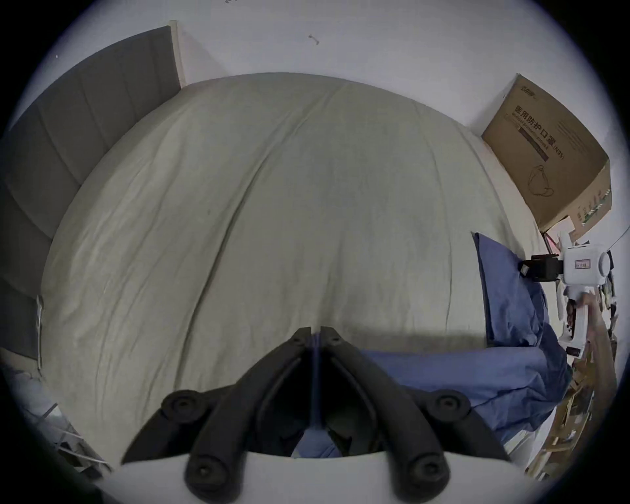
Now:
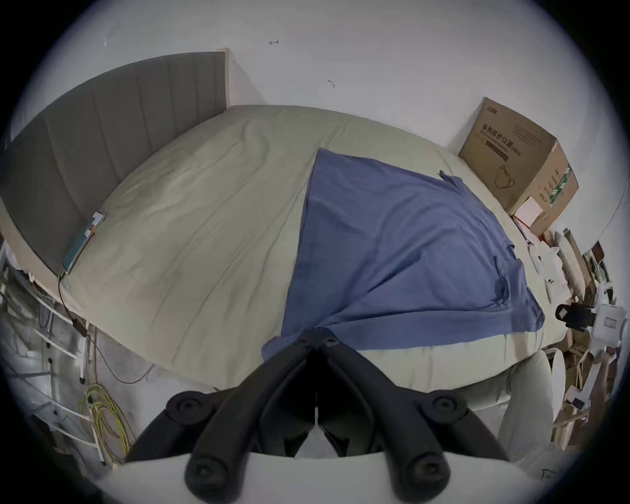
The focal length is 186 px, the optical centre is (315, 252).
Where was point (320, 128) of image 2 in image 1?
[286, 104]
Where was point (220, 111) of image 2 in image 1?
[169, 95]
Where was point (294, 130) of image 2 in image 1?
[241, 113]
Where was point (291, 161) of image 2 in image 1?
[202, 200]
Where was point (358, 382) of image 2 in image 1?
on the gripper
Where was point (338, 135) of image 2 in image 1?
[314, 113]
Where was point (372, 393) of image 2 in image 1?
on the gripper
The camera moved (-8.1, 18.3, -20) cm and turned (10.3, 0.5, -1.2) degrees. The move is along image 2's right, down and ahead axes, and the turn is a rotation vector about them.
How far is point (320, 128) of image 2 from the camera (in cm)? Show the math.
In image 1: (286, 104)
Lens distortion: too large to triangulate
Depth ≈ 58.1 cm
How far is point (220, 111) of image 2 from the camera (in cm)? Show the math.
In image 1: (169, 95)
Lens distortion: too large to triangulate
Depth ≈ 70.8 cm
